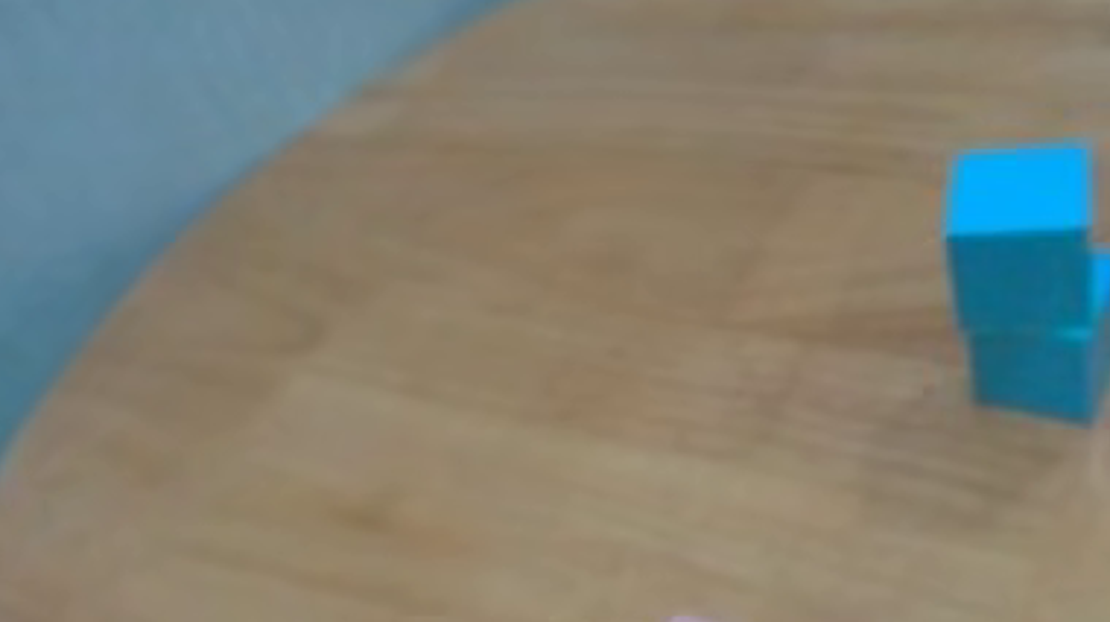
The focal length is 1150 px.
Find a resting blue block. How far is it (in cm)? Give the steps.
Pixel: (1017, 205)
Edges: (1012, 146), (1027, 329)
Span in pixels = sqrt((1027 - 1012)^2 + (329 - 146)^2) = 184 px
True span ≈ 4.2 cm
Depth = focal length * true span / span in pixels = 1150 * 4.2 / 184 = 26.2 cm
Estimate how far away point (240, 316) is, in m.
0.403
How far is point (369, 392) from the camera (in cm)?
35.6
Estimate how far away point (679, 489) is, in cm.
29.7
